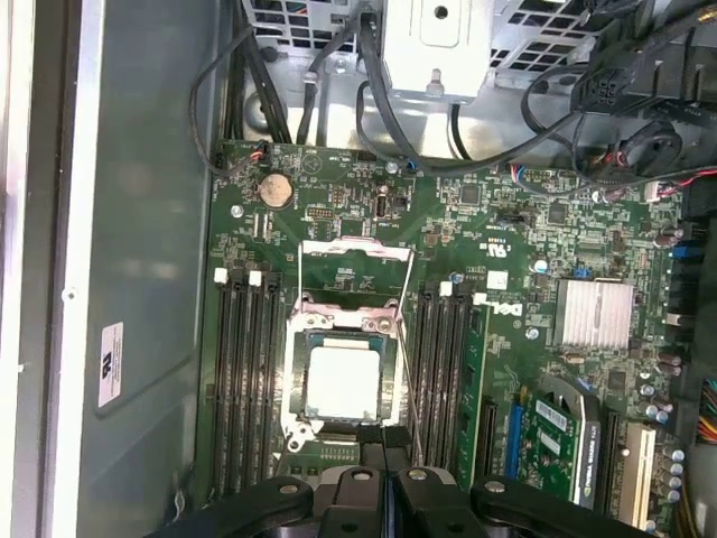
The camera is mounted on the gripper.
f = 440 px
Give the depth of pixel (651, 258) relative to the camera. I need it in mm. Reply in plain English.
It's roughly 293 mm from the lens.

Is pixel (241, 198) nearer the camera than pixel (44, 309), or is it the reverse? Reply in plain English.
Pixel (44, 309) is the nearer one.

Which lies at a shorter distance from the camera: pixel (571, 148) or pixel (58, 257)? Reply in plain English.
Pixel (58, 257).

